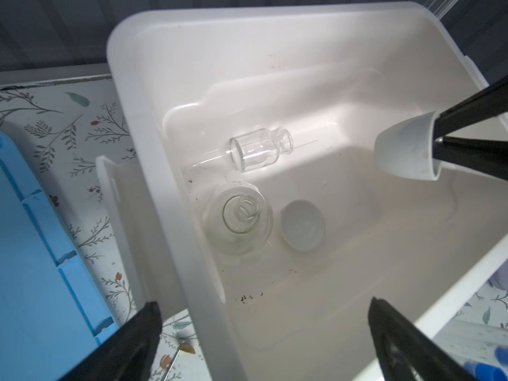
Question: How far does the TCP still need to travel forward to reach the level of the white bin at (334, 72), in mm? Roughly is fine. Digits only.
Answer: 226

Question: Give the two-axis move, ignoring depth, that centers the gripper on the blue lid at (35, 316). Answer in mm. Roughly is fine.
Answer: left: 214, down: 100

Question: Test item: indicate whether the white bin is located left or right of the gripper.
Answer: right

